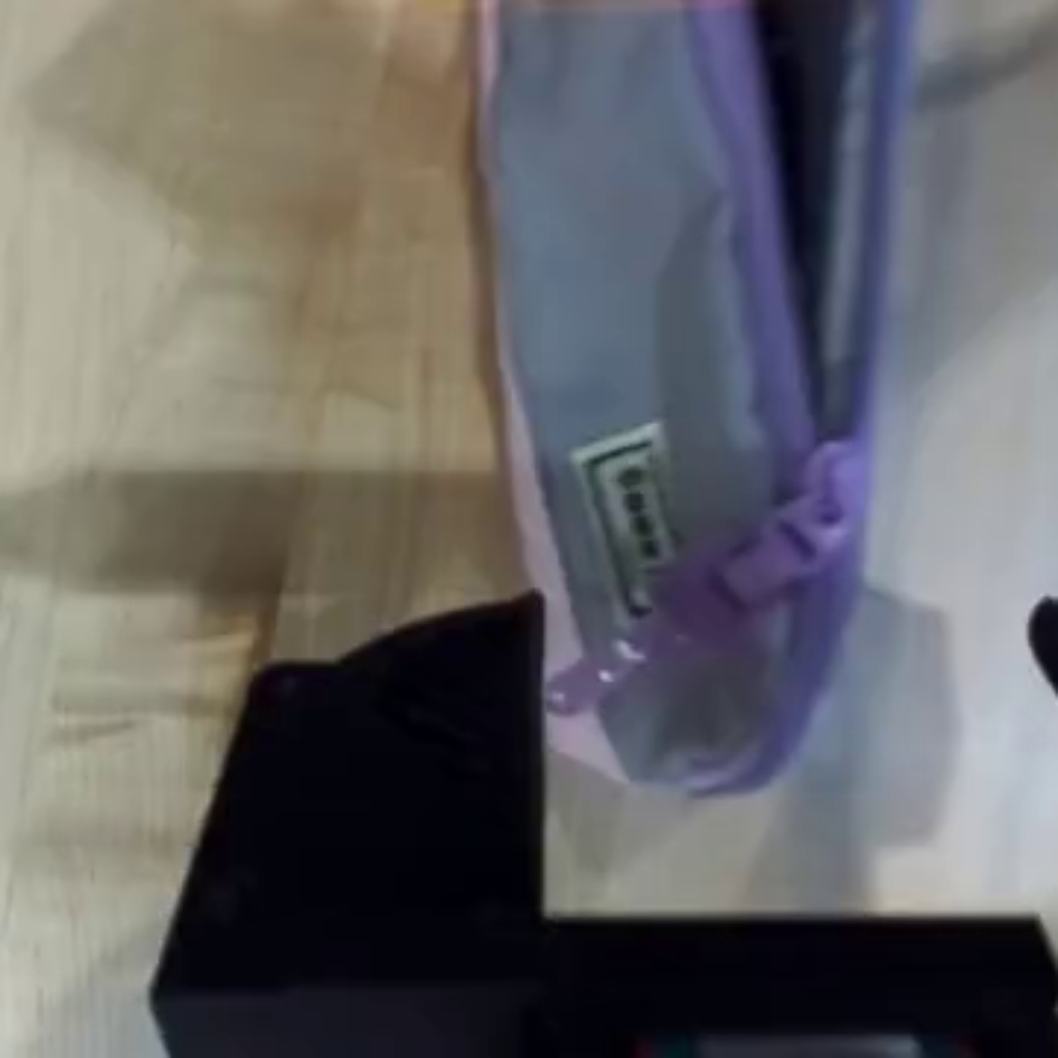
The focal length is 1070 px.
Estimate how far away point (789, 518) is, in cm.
18.5
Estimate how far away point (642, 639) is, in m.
0.21
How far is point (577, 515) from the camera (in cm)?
22.4
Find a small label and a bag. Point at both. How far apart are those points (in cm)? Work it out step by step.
Small label: pixel (621, 465), depth: about 21.8 cm
Bag: pixel (706, 589), depth: about 20.4 cm
Offset across the image: about 2.9 cm
Depth offset = 21.8 - 20.4 = 1.4 cm
Distance = sqrt(offset across the image^2 + depth offset^2) = sqrt(2.9^2 + 1.4^2) = 3.2 cm
